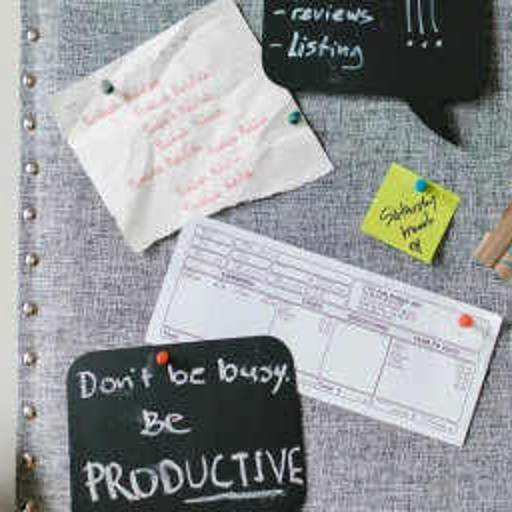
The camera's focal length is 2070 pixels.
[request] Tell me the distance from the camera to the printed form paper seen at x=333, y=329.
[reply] About 4.2 feet
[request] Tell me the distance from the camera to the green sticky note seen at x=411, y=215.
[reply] About 4.2 feet
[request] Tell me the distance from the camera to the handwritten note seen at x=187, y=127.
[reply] About 4.2 feet
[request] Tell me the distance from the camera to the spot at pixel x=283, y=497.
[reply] About 4.2 feet
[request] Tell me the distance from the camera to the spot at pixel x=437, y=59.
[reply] About 4.2 feet
